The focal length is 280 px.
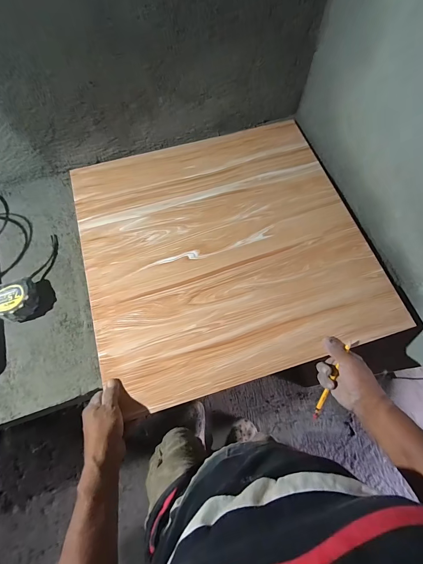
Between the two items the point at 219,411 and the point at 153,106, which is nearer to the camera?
the point at 153,106

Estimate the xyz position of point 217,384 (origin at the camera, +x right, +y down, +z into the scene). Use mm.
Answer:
(11, 192, 523)

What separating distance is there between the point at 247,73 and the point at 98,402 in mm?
780

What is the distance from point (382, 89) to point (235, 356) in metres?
0.558

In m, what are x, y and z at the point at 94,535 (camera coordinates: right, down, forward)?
(-0.148, 0.322, 0.351)

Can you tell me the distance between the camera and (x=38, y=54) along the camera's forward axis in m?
0.516

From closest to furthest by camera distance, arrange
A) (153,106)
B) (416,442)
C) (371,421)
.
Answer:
1. (416,442)
2. (371,421)
3. (153,106)

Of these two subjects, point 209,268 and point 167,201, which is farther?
point 167,201

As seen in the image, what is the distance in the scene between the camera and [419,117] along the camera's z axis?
1.549 ft

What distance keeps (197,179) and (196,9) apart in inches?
12.13

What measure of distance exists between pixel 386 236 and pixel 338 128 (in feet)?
0.913

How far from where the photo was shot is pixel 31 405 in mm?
538

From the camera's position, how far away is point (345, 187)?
2.306ft

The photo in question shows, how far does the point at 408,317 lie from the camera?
22.23 inches

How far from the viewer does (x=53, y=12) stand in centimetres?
48.2

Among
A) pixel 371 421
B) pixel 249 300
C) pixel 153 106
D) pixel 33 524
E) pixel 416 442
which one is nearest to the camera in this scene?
pixel 416 442

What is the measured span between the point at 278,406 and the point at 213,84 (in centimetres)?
133.7

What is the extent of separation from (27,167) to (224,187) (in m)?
0.487

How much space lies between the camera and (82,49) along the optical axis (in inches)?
20.86

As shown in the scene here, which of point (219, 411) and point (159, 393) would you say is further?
point (219, 411)

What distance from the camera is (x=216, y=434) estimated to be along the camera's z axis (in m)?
1.332

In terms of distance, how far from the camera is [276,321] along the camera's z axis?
57.1 centimetres

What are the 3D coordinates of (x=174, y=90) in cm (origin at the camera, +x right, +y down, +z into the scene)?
(-8.4, -43.1, 64.8)
